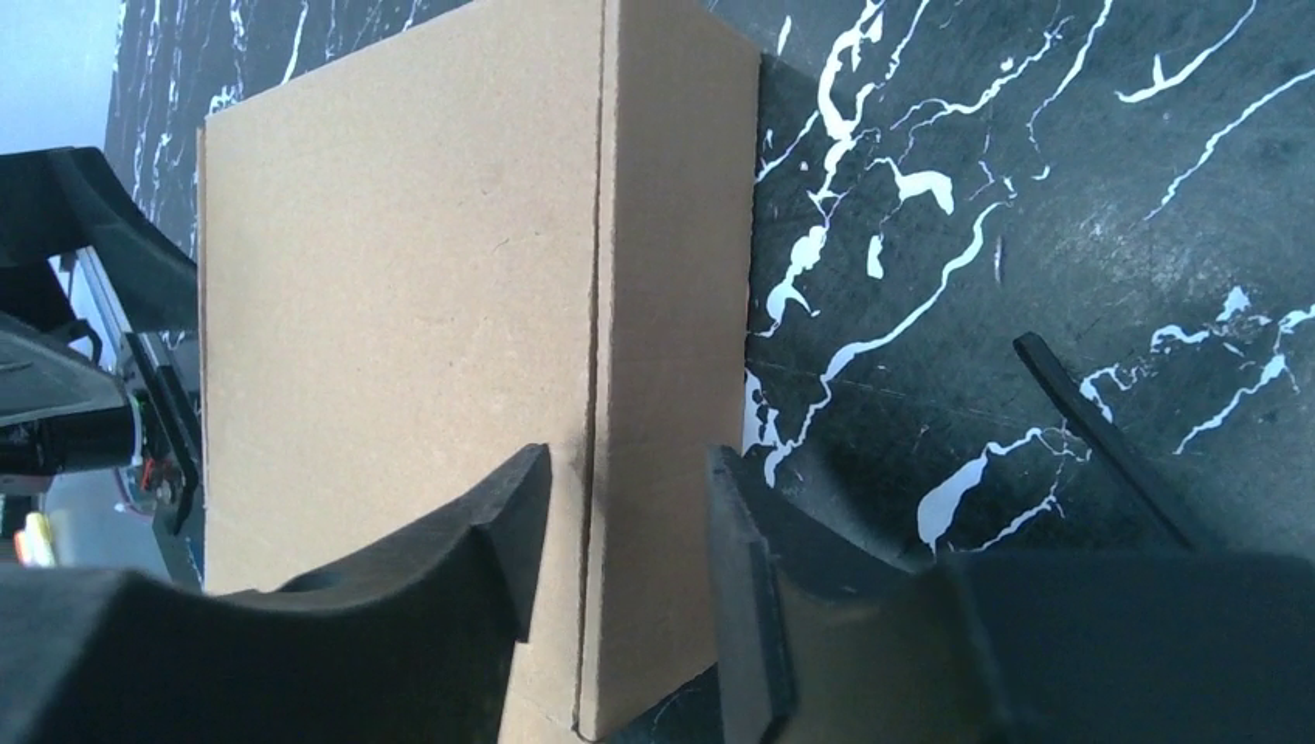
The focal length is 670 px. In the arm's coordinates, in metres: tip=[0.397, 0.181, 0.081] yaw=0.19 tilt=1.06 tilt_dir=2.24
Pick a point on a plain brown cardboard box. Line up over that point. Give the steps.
Plain brown cardboard box: pixel (476, 194)
Going straight down, the gripper lands at: (639, 456)
Offset right in the image ≈ -0.047 m
Offset up in the image ≈ 0.066 m
Image right, in the arm's axes = (cos(yaw), sin(yaw)) = (cos(0.19), sin(0.19)) = (0.982, 0.189)
Image up, in the arm's axes = (-sin(yaw), cos(yaw)) = (-0.189, 0.982)
Move = offset right × image right + offset up × image up = -0.047 × (0.982, 0.189) + 0.066 × (-0.189, 0.982) = (-0.059, 0.056) m
Target = tip + move = (0.397, 0.181) + (-0.059, 0.056) = (0.338, 0.237) m
Distance to move = √((-0.059)² + 0.056²) = 0.081 m
Already lined up (within 0.02 m)? 0.081 ≥ 0.02, so no
